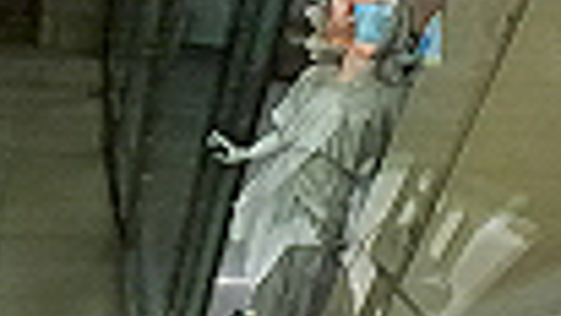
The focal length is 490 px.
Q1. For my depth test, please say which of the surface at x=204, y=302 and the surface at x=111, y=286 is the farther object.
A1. The surface at x=111, y=286.

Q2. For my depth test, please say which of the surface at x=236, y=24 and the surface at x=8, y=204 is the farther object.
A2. The surface at x=8, y=204.

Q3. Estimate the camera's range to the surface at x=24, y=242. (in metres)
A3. 1.75 meters.

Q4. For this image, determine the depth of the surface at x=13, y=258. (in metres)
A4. 1.66 meters.

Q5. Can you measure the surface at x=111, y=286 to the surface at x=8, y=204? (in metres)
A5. 0.57 meters.

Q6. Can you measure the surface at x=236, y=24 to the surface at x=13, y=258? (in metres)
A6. 1.32 meters.

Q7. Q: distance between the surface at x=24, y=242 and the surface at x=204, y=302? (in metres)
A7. 1.03 meters.

